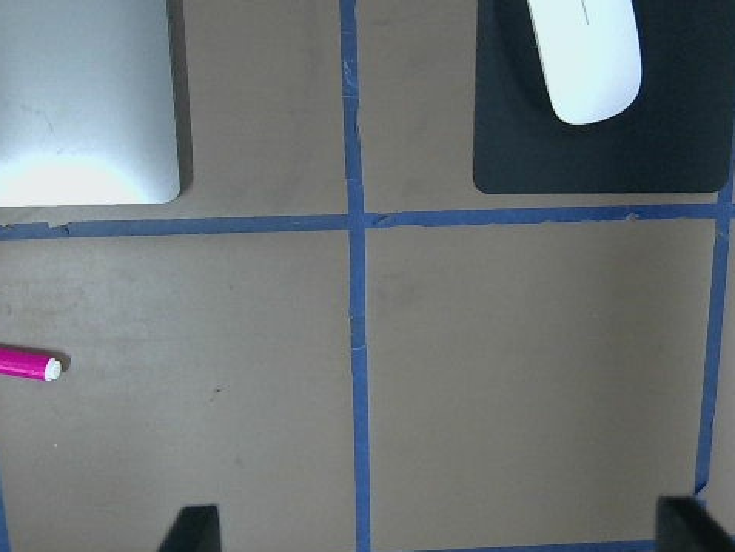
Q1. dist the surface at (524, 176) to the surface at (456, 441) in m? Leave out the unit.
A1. 0.184

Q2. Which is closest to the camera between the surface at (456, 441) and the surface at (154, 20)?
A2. surface at (154, 20)

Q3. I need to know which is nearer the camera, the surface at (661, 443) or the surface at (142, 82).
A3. surface at (142, 82)

